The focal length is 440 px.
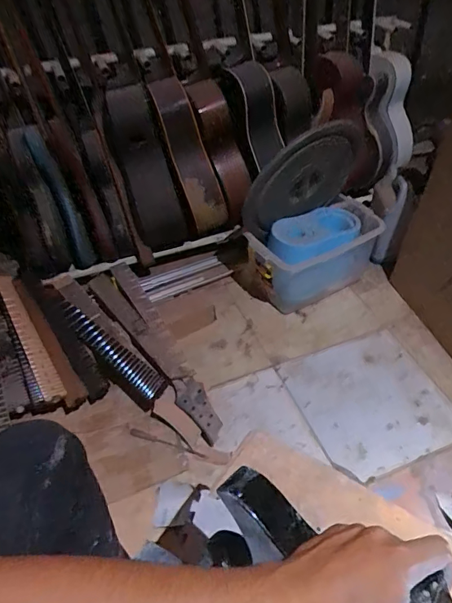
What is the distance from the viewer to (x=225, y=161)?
1.47 m

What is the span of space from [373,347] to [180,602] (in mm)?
1139

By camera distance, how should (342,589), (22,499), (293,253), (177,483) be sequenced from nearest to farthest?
(342,589), (22,499), (177,483), (293,253)

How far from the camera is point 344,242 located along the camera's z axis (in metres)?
1.38

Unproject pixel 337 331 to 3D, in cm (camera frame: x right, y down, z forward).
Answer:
(35.0, 9.3, 138.0)

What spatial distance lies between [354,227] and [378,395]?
0.53 m

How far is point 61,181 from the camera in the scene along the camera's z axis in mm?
1423

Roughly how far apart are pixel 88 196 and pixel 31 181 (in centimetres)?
18.9

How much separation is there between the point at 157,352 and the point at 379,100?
3.715 feet

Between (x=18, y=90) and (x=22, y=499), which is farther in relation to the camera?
(x=18, y=90)

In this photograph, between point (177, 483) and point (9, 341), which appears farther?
point (9, 341)

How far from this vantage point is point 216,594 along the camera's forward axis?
12.20 inches

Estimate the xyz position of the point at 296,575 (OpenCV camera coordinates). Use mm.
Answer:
(54, 211, 338)

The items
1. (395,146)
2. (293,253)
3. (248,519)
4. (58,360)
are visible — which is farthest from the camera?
(395,146)

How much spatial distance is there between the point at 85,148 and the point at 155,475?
912 mm

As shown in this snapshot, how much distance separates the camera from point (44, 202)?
1.48m

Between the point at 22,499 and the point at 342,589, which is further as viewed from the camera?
the point at 22,499

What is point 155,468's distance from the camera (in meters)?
1.09

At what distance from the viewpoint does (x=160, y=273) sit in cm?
159.3

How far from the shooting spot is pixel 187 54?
1438 mm

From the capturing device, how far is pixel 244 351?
4.429ft

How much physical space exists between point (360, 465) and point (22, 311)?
1.03 metres

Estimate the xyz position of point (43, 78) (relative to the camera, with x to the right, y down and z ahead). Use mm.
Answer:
(-531, -647, 1273)
